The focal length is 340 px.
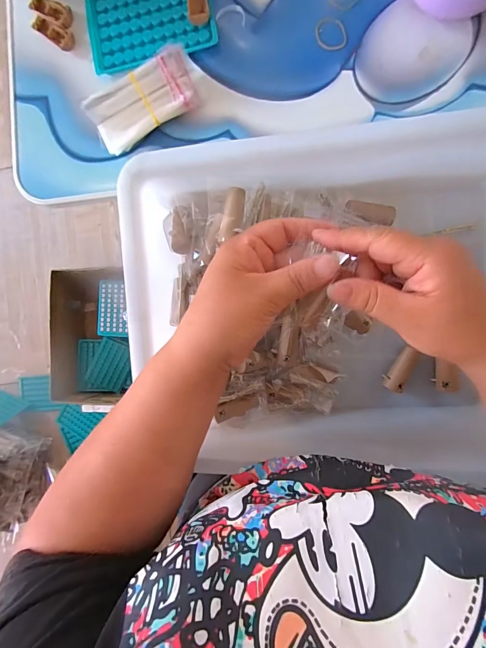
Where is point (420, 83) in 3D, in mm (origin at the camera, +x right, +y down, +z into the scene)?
(169, -229, 324)

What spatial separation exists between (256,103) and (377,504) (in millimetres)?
369

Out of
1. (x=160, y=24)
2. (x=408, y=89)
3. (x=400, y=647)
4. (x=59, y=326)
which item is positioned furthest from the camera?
(x=59, y=326)

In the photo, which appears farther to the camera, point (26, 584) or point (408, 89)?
point (408, 89)

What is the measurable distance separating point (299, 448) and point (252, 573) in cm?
14.1

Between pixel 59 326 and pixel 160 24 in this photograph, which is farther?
pixel 59 326

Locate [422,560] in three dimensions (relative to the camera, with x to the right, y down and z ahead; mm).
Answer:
(97, 128, 185)

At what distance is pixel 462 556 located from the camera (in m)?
0.18

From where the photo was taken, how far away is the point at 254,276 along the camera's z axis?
22.5 centimetres

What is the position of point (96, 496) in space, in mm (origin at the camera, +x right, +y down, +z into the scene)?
(-103, 121, 240)

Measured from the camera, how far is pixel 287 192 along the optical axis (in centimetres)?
32.9

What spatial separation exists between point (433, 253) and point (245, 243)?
0.12 metres

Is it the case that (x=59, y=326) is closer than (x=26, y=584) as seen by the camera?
No

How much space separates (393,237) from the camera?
0.21 m

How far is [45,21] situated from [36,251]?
2.348ft

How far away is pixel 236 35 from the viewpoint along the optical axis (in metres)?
0.35

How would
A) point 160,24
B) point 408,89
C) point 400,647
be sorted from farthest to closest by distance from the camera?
point 160,24
point 408,89
point 400,647

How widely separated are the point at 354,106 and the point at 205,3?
186mm

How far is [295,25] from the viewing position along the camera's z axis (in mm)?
342

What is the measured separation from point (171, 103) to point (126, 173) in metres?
0.10

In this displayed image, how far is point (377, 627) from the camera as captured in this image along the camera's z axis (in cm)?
17.3

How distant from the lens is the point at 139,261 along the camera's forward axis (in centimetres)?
31.5

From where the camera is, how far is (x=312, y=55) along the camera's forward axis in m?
0.34
